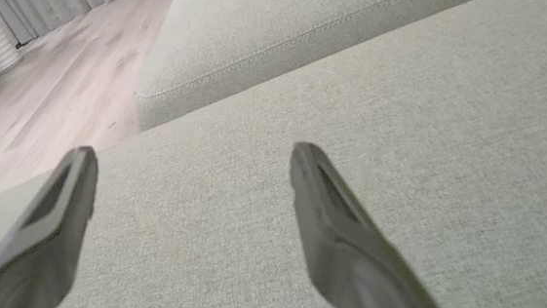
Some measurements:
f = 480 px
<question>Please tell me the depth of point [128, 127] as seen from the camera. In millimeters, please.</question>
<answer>1495 mm</answer>
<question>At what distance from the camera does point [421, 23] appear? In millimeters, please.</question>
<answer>444 mm</answer>
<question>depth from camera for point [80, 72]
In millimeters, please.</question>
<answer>2296 mm</answer>
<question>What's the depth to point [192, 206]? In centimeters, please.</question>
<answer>32.3 cm</answer>
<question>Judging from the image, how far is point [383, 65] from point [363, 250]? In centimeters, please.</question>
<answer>32.3 cm</answer>
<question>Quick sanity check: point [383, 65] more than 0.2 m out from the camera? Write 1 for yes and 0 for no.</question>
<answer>1</answer>
